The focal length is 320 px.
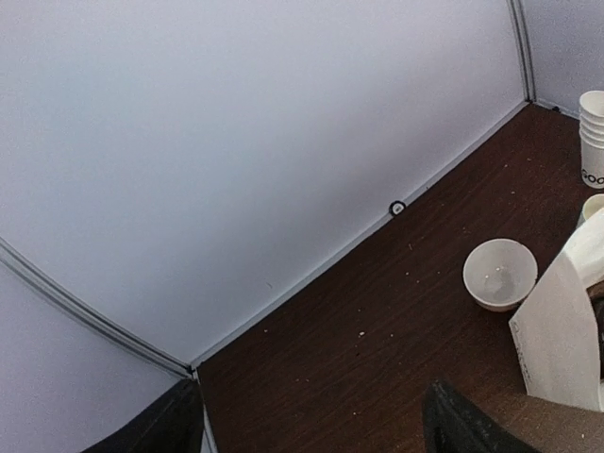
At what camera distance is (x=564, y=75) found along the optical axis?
56.5 cm

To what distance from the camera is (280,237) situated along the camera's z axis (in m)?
0.62

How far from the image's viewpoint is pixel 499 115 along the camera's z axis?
706 mm

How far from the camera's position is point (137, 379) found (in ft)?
1.74

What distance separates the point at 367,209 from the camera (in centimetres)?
67.8

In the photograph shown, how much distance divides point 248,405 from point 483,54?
921mm

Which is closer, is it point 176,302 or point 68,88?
point 68,88

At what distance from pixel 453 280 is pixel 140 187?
54.8 cm

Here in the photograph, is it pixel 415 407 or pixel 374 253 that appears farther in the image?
pixel 374 253

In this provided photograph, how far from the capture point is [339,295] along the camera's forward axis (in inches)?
24.02

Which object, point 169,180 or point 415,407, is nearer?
point 415,407

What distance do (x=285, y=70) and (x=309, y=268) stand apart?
1.339 ft

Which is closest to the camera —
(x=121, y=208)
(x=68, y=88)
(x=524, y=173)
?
(x=68, y=88)

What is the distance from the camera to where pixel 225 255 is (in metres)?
0.59

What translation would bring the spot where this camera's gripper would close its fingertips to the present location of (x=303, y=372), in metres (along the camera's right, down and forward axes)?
(-0.014, 0.192, 0.441)

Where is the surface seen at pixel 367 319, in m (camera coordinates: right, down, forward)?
(0.102, 0.149, 0.546)

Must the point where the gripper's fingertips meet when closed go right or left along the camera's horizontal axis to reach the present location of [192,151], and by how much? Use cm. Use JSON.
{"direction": "left", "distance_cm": 18.8}

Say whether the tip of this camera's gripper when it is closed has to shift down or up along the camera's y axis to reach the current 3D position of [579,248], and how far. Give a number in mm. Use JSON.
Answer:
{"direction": "up", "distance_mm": 44}

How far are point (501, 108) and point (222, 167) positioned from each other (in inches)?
28.40

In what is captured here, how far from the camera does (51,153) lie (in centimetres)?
36.7

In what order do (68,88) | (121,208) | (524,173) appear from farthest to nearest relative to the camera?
(524,173)
(121,208)
(68,88)

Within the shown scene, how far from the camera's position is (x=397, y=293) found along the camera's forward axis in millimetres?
550

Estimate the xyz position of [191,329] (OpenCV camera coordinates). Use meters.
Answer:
(-0.262, 0.206, 0.644)

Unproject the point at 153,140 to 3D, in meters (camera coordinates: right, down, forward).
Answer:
(-0.243, -0.148, 0.435)

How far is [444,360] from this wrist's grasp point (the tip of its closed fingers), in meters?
0.42

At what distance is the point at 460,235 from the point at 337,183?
25.9 centimetres

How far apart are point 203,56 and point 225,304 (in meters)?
0.48
